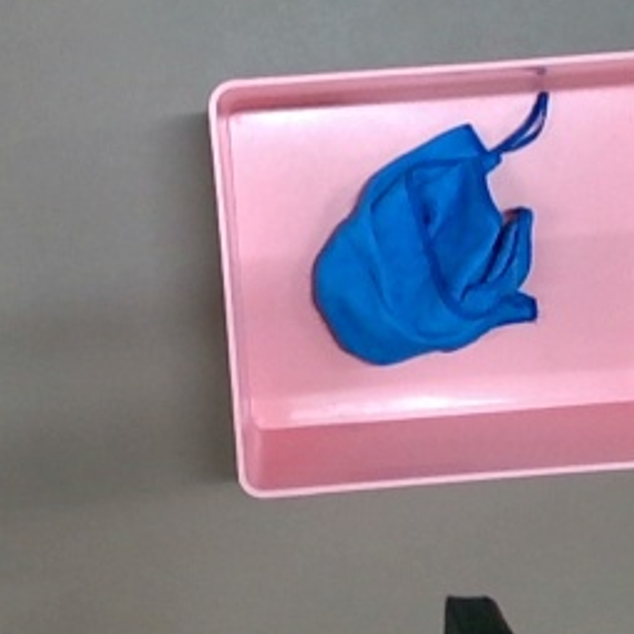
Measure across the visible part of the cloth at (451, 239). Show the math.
Physical size ≈ 14.8 cm
Opposite edges: (314, 293), (530, 209)
Size in pixels = √((530 − 314)² + (293 − 209)²) = 232 px
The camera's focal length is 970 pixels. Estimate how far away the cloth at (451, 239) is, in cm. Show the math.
Depth = focal length × physical size / size in pixels = 970 × 14.8 / 232 = 61.9 cm
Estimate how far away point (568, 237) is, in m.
0.637
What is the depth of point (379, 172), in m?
0.622
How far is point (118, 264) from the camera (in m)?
0.642
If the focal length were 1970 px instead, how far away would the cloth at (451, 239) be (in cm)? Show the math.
Depth = focal length × physical size / size in pixels = 1970 × 14.8 / 232 = 125.7 cm
